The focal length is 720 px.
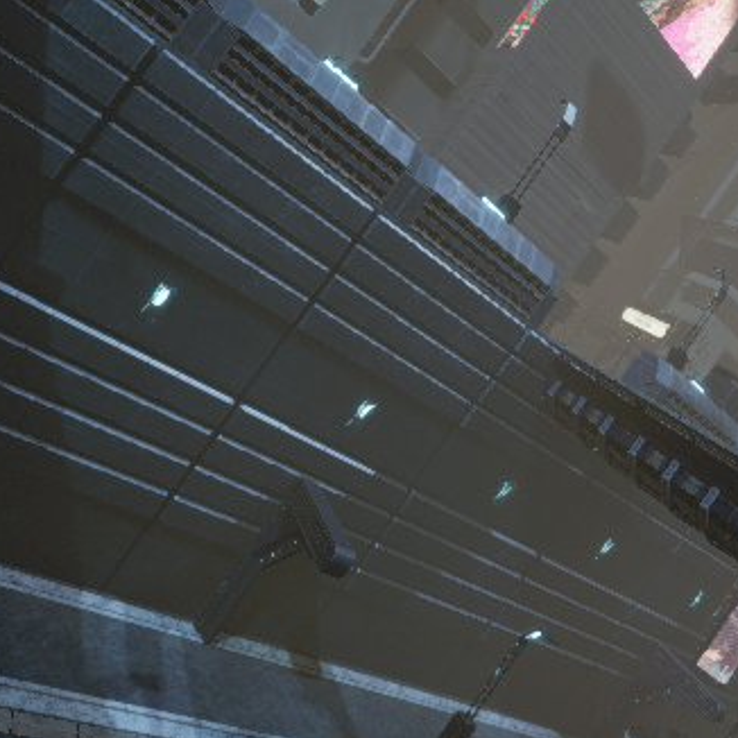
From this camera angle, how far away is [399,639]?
2429 cm

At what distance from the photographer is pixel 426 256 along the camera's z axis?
19.4 meters

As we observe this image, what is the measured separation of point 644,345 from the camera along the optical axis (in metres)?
53.8

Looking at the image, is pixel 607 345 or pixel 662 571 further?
pixel 607 345

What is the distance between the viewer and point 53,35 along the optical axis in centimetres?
1523

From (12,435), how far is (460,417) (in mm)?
11194

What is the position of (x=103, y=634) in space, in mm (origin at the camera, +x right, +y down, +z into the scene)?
(-5984, 6164, 18865)

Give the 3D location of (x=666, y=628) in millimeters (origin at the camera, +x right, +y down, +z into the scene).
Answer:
(12320, 10608, 28727)

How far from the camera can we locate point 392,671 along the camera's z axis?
24.7 meters

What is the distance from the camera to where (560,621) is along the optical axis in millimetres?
26596

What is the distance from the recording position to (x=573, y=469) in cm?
2395

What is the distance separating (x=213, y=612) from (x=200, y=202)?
1097 cm

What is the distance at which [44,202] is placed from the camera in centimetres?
1672

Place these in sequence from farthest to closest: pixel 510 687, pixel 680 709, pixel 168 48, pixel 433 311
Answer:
pixel 680 709 → pixel 510 687 → pixel 433 311 → pixel 168 48

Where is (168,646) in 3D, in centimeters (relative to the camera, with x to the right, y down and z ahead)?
(-476, 687, 1985)

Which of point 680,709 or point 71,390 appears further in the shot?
point 680,709

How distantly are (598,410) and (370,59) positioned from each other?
59.2ft

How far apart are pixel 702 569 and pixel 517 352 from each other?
14.3 metres

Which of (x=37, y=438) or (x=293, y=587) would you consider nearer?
(x=37, y=438)

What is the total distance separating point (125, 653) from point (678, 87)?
31945 millimetres

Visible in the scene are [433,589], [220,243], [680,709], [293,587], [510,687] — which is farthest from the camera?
[680,709]

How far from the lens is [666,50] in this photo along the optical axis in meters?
31.5

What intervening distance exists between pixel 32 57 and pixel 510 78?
20202 millimetres
